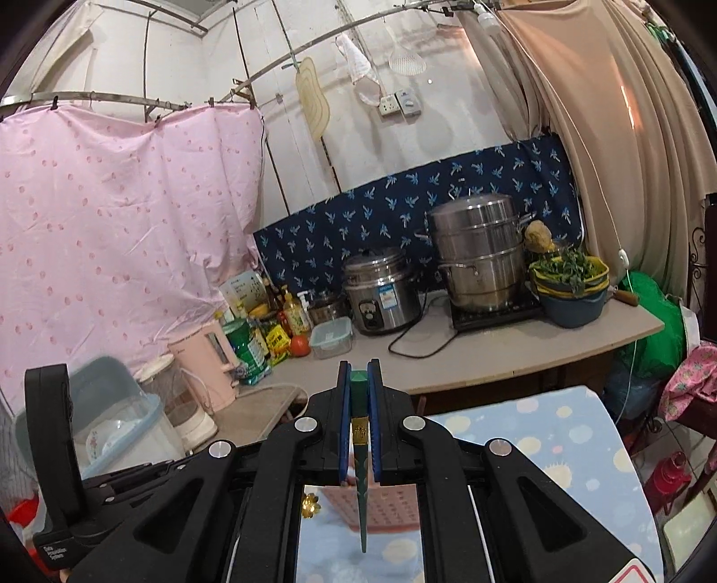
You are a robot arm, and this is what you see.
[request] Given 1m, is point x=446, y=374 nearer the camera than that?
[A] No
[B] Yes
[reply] [B] Yes
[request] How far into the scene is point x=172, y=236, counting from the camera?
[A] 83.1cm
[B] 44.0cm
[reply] [A] 83.1cm
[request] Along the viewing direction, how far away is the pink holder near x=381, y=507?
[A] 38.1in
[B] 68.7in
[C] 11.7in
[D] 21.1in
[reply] [C] 11.7in
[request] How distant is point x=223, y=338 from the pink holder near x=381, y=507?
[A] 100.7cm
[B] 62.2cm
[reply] [B] 62.2cm
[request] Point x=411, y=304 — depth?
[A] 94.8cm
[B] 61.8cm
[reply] [A] 94.8cm
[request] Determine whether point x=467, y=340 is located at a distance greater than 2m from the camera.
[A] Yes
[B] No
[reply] [B] No
